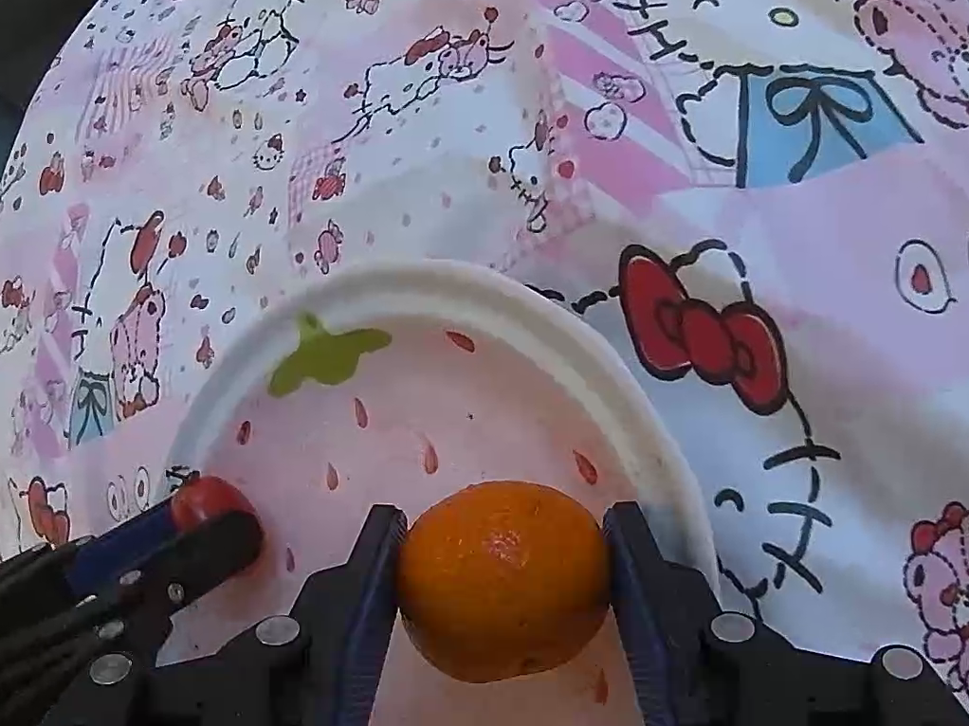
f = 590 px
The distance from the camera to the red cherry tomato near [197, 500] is 164 mm.
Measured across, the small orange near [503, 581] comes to 38 mm.
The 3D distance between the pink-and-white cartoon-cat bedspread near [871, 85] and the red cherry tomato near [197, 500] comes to 228 mm.
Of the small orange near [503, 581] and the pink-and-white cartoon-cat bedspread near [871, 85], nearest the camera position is the small orange.
